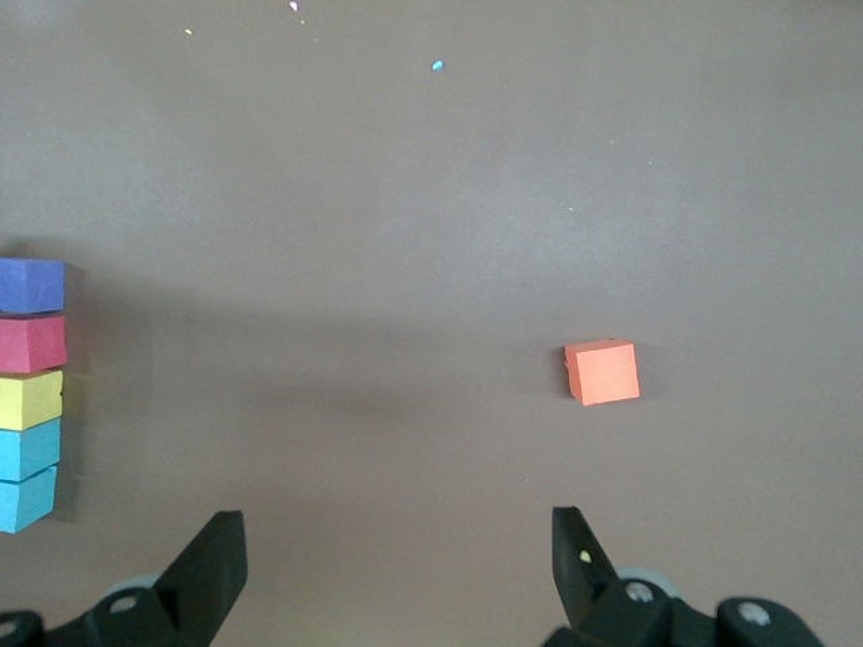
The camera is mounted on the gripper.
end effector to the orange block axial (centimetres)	38.9
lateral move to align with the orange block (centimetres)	19.5 to the right
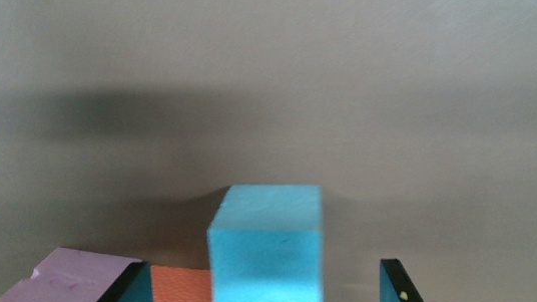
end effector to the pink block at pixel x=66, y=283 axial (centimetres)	6.8
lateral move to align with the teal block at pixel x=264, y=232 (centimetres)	0.3 to the left
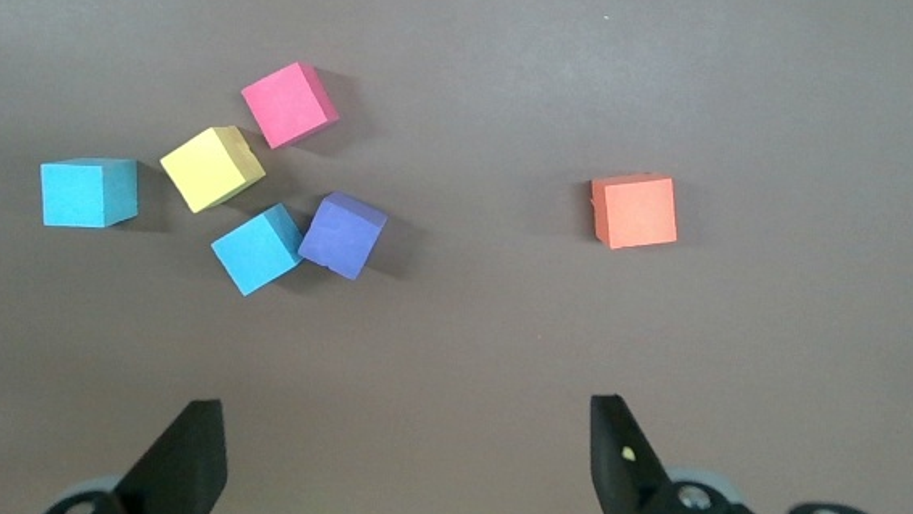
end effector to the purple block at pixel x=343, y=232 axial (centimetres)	41.4
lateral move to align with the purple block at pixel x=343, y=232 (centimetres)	8.4 to the left
